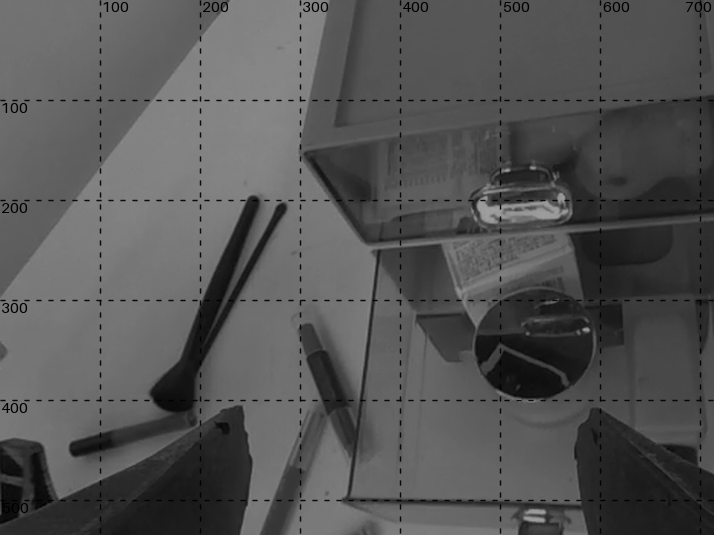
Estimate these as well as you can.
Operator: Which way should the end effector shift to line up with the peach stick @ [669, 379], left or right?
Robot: It's right for the peach stick @ [669, 379].
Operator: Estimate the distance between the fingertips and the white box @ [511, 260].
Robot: The fingertips are 16.7 cm from the white box @ [511, 260].
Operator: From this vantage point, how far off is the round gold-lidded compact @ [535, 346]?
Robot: Around 30.2 cm.
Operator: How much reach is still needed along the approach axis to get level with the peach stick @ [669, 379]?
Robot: It's 8.7 cm.
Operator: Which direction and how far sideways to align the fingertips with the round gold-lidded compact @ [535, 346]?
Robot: 5.5 cm right or so.
